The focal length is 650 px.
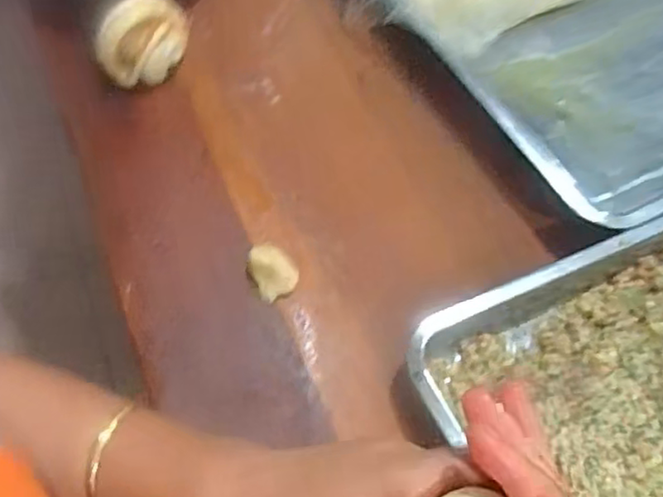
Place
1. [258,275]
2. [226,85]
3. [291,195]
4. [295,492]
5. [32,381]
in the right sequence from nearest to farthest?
[295,492], [32,381], [258,275], [291,195], [226,85]

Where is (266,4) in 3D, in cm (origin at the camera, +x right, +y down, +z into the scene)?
(-7.3, -26.6, 71.3)

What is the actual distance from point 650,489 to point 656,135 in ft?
1.111

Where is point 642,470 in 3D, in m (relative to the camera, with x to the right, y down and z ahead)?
(0.217, 0.156, 0.470)

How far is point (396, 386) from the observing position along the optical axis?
509mm

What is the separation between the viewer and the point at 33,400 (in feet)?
1.113

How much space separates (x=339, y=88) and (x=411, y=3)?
10.5 centimetres

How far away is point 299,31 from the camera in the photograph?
0.689 metres

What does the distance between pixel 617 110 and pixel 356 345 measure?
1.181 feet

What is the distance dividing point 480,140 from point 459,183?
0.046m

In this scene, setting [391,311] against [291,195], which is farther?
[291,195]

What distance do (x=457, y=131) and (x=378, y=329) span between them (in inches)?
7.85

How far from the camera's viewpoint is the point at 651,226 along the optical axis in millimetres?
540

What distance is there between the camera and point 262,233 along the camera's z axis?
575 millimetres

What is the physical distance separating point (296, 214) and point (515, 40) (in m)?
0.315

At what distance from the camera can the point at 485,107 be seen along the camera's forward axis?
589 mm

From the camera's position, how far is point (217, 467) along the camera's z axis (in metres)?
0.304

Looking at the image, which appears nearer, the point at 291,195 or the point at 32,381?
the point at 32,381

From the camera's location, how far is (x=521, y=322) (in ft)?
1.725

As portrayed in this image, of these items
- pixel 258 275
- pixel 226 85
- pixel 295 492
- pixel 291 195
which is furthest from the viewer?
pixel 226 85

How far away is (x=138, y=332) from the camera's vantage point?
517 millimetres

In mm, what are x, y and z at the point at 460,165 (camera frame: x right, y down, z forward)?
(113, -73, 588)

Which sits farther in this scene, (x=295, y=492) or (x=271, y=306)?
(x=271, y=306)
